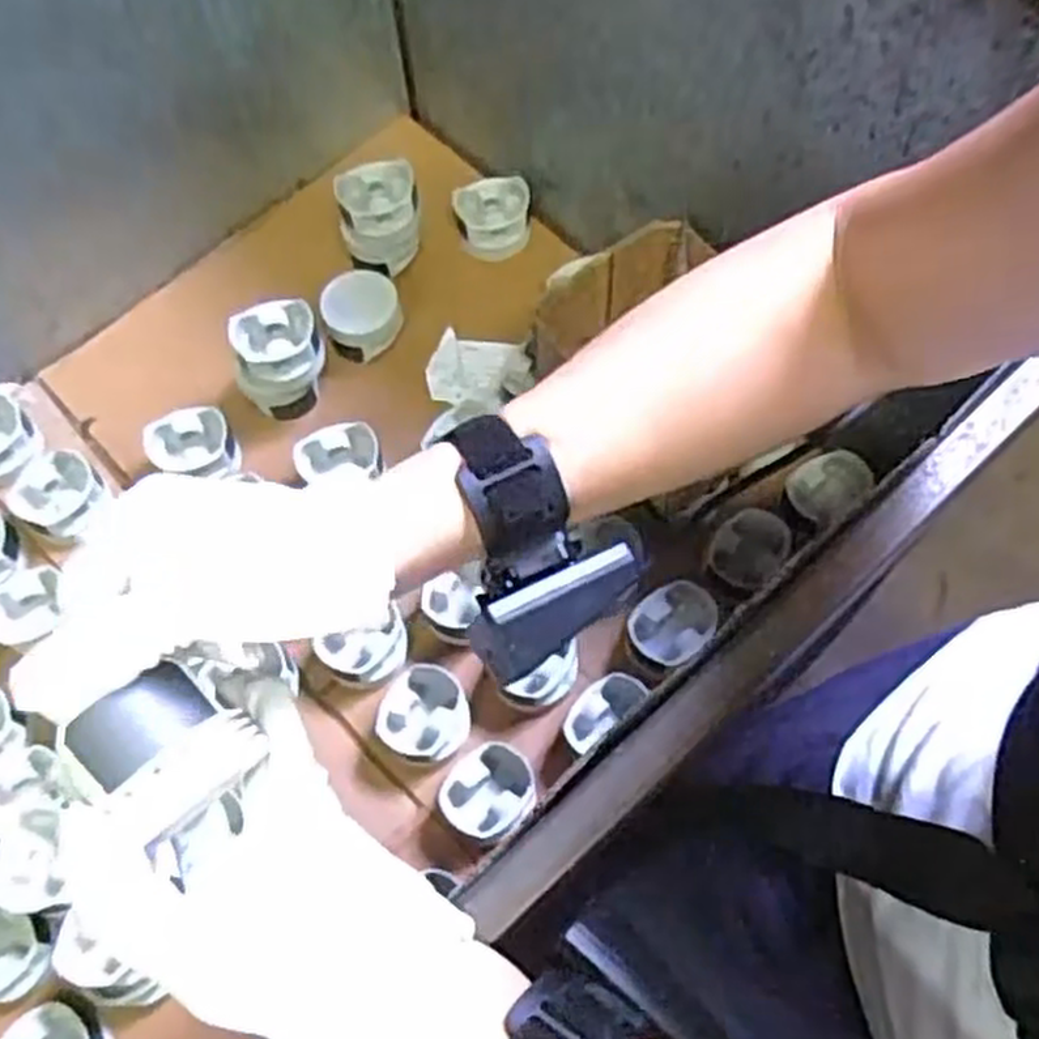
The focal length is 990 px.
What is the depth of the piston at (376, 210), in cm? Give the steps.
Edge pixels: (392, 158), (392, 276)
Physical size ≈ 11.7 cm
Size in pixels = 276 − 158 = 118 px
Depth = focal length × physical size / size in pixels = 990 × 11.7 / 118 = 98.2 cm
